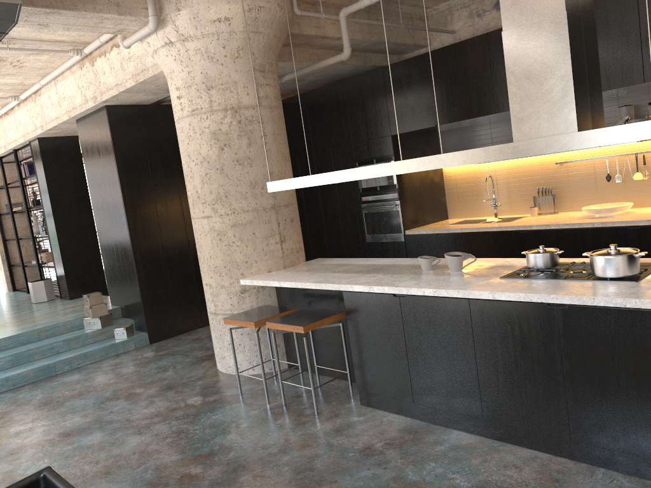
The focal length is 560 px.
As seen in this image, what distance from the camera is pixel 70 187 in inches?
353

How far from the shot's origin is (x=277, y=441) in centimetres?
390

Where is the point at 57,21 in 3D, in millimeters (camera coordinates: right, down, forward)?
(-2185, -1811, 4596)

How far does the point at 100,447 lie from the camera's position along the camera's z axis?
4.24 meters

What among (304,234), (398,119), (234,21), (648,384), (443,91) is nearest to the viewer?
(648,384)

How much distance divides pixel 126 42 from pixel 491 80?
3.69 meters

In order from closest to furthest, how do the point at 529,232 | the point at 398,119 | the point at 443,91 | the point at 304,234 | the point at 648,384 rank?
the point at 648,384
the point at 529,232
the point at 443,91
the point at 398,119
the point at 304,234

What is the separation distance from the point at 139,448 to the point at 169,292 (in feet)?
11.3

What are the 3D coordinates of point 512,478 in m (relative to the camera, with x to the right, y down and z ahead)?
(1.01, 1.27, 3.04)

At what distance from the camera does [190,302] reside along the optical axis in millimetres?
7578

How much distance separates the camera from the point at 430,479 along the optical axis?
3156 millimetres

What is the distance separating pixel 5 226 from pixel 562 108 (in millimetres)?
11181

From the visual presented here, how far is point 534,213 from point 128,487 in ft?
17.2

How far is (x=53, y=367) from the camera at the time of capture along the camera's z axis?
6377 millimetres

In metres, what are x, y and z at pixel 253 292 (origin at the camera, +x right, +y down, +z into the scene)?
(-0.68, 0.46, 5.32)

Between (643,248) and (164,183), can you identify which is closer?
(643,248)

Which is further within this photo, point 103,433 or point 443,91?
point 443,91

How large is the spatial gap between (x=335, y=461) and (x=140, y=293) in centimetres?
439

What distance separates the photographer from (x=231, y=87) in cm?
513

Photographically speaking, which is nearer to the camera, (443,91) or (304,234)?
(443,91)

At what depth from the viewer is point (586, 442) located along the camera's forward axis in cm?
304

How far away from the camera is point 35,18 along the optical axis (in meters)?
4.45

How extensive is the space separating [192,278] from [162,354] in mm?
1290
